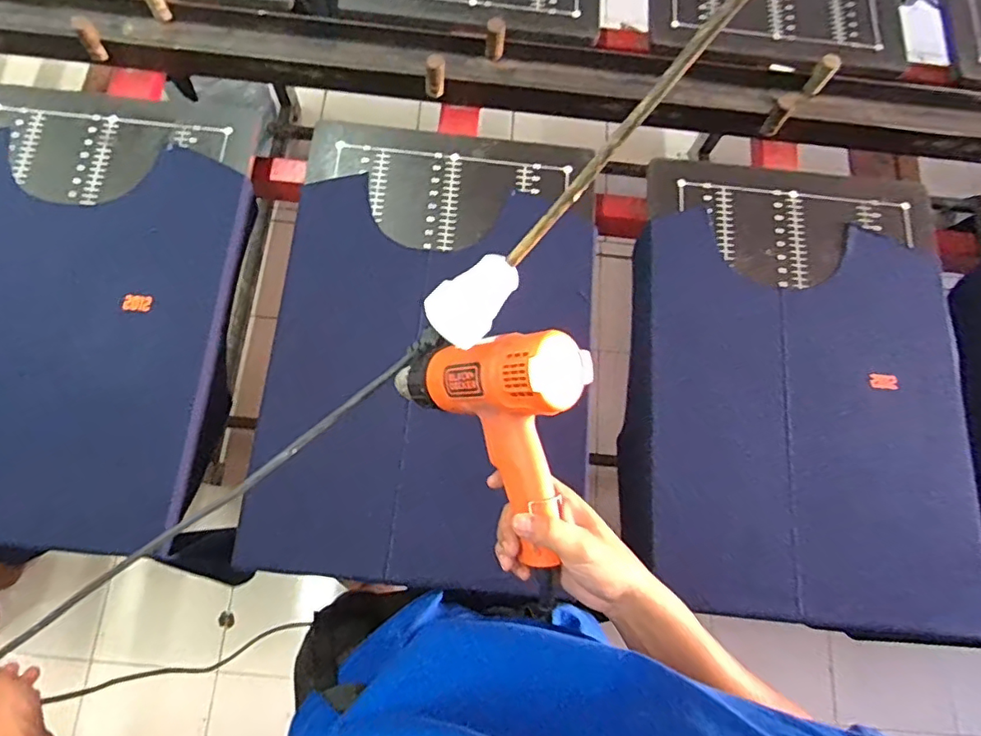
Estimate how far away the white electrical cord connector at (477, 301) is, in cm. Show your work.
Opposite edges: (509, 263), (439, 334)
Real span ~ 7.4 cm
Span in the image = sqrt((509 - 439)**2 + (334 - 263)**2) = 100 px
Focal length ~ 550 px
Depth = focal length * real span / span in the image = 550 * 7.4 / 100 = 40.7 cm
